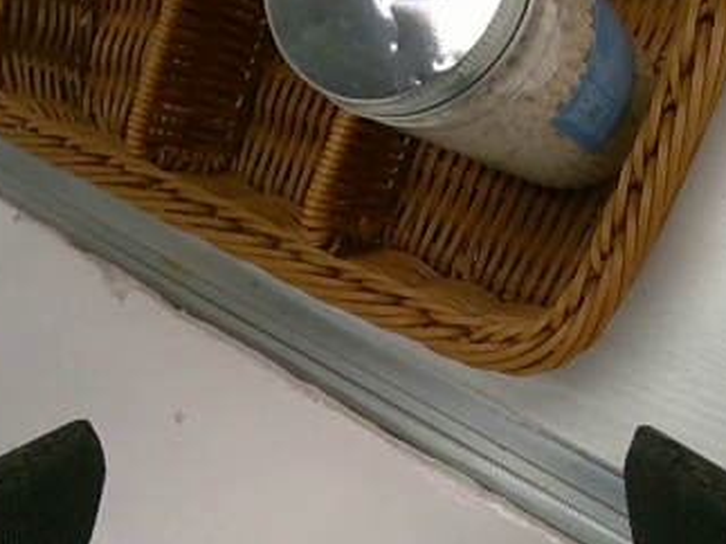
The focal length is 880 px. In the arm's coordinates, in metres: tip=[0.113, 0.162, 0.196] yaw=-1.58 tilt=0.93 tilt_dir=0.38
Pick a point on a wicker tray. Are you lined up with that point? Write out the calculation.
Wicker tray: at (124, 61)
Going straight down, the gripper lands at: (615, 369)
Error right in the picture ≈ -0.219 m
Error up in the picture ≈ 0.130 m
Picture right, in the arm's axes = (cos(yaw), sin(yaw)) = (cos(-1.58), sin(-1.58)) = (-0.009, -1.000)
Picture up, in the arm's axes = (-sin(yaw), cos(yaw)) = (1.000, -0.009)
Move = error right × picture right + error up × picture up = -0.219 × (-0.009, -1.000) + 0.130 × (1.000, -0.009) = (0.132, 0.218) m
New position = tip + move = (0.113, 0.162) + (0.132, 0.218) = (0.245, 0.380) m
Distance to move = √(0.132² + 0.218²) = 0.255 m
Lined up (within 0.02 m)? 0.255 ≥ 0.02, so no
